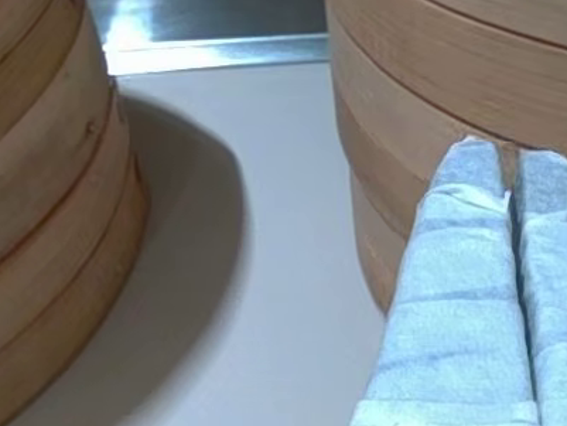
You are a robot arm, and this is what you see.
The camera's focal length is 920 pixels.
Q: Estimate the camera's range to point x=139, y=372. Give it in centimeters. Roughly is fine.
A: About 36 centimeters
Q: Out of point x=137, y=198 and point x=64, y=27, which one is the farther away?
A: Point x=137, y=198
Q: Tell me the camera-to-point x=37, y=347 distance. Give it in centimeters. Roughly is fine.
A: About 35 centimeters
